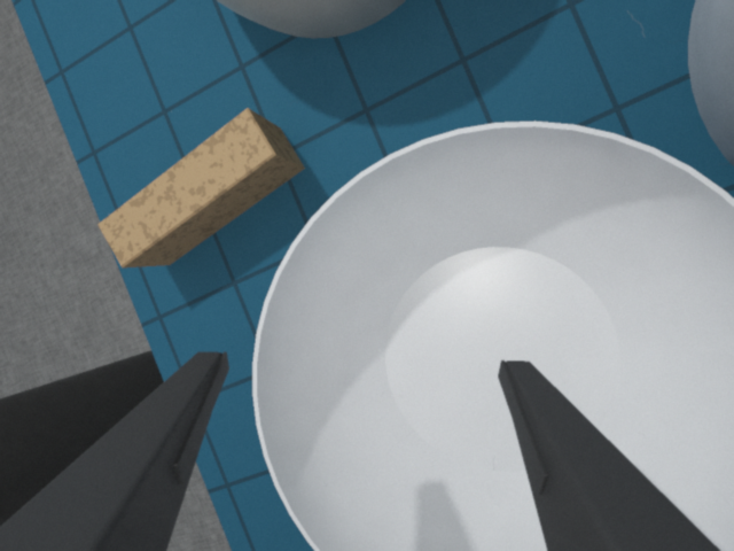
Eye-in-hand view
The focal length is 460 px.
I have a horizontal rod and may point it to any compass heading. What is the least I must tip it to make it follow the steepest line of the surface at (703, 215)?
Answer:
about 76°
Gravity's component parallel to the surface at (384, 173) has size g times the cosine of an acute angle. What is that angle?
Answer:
about 8°
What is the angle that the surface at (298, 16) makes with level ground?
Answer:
about 83°
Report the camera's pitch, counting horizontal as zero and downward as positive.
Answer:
about 77°
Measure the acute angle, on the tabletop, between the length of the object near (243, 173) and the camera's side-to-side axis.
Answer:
about 32°
